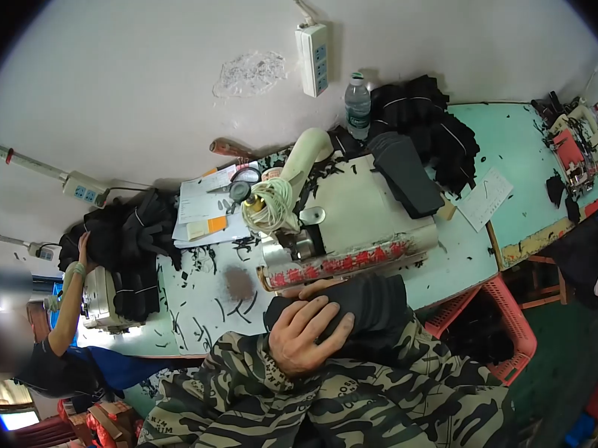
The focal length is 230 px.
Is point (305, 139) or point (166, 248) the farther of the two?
point (166, 248)

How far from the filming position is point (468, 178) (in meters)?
0.489

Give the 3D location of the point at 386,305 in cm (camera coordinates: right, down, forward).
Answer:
(11.8, 10.9, 28.0)

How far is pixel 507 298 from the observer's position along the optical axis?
0.763 m

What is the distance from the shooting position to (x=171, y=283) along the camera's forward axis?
0.654m

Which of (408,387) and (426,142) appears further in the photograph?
(426,142)

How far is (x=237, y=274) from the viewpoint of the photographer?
608mm

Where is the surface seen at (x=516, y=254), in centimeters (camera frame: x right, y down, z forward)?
(62.1, 7.1, 42.8)

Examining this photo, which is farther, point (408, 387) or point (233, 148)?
point (233, 148)

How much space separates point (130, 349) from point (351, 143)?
3.606ft

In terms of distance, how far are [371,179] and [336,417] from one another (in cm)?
40.9

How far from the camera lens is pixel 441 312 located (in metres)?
0.996

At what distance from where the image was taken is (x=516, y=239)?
43.6 centimetres

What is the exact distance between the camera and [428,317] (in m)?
1.100

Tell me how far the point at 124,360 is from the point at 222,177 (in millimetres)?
894

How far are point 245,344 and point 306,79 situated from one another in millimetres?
492

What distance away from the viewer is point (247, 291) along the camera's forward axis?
0.592 m

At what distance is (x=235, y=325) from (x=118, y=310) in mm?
460

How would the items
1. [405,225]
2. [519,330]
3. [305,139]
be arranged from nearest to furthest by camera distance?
[305,139] → [405,225] → [519,330]

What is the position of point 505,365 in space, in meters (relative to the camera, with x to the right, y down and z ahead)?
(1.237, 0.820, 0.733)

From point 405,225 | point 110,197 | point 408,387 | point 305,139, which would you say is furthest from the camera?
point 110,197

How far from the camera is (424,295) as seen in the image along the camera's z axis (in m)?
0.484

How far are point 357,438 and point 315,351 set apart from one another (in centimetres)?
12.2
